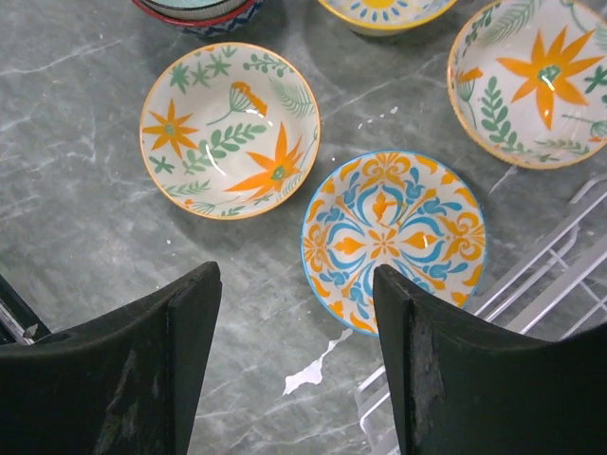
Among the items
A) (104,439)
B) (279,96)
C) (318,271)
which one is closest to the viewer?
(104,439)

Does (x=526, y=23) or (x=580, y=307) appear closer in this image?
(x=526, y=23)

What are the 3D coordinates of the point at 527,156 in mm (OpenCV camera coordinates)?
(152, -48, 259)

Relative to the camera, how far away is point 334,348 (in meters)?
0.290

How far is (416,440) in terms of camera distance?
0.091 m

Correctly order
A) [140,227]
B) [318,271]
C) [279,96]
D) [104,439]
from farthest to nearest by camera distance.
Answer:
[140,227], [279,96], [318,271], [104,439]

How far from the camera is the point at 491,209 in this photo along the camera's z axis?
295mm

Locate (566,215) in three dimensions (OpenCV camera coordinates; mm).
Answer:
(204, -7, 293)

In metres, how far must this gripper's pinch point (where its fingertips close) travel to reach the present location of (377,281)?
0.030

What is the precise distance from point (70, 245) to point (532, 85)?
389 mm

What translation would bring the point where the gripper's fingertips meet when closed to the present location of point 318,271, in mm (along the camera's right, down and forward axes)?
(8, 14, 98)

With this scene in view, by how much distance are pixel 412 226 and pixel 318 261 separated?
0.082m

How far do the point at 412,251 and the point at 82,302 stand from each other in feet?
0.864

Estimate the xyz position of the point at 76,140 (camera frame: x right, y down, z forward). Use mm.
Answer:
(-193, -69, 304)

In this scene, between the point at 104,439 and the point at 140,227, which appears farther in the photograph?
the point at 140,227

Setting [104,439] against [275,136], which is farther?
[275,136]

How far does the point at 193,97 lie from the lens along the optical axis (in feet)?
0.891

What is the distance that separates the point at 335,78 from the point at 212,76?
0.323ft

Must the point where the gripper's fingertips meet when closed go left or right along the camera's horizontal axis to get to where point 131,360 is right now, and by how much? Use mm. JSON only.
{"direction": "left", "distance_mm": 35}

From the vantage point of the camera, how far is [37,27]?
31.1 centimetres

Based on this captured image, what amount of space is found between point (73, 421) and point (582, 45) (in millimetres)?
344

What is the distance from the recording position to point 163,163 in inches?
10.07

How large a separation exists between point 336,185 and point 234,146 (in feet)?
0.309

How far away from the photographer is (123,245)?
0.298m

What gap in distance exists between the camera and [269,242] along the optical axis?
0.971 feet

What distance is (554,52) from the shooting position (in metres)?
0.275

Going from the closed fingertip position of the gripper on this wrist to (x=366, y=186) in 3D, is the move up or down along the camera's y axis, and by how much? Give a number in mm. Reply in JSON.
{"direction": "up", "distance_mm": 45}
